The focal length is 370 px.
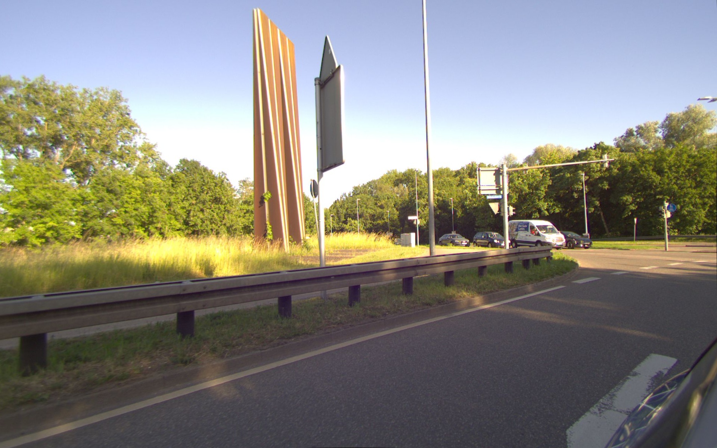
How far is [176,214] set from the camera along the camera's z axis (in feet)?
177

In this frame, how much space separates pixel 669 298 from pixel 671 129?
72.7m

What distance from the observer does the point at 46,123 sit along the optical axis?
5758 cm

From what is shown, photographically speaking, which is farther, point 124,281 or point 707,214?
point 707,214

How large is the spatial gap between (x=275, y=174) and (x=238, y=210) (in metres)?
50.8

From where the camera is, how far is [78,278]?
8489 millimetres

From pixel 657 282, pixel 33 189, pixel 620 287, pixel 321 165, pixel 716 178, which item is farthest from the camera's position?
pixel 716 178

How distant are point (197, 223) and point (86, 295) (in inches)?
2139

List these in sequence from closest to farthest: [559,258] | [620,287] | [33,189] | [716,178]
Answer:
[620,287] < [559,258] < [33,189] < [716,178]

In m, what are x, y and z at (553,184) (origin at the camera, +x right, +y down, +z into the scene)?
(28.25, -4.83, 52.25)

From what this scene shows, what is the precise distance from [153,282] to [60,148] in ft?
234

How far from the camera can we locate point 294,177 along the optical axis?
20.6 m

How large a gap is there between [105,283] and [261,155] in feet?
36.3

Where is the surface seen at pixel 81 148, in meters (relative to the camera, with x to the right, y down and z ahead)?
(-48.60, -12.21, 66.26)

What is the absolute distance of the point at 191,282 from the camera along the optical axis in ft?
30.0

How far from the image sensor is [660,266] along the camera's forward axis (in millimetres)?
13228

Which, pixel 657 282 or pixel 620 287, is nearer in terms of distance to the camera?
pixel 620 287

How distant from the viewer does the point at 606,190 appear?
5476cm

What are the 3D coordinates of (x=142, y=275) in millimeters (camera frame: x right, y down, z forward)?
(-5392, 1362, 9442)

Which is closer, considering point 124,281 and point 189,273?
point 124,281

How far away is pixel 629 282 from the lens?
31.2ft

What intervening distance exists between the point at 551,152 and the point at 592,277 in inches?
2510

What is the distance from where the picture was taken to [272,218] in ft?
61.5
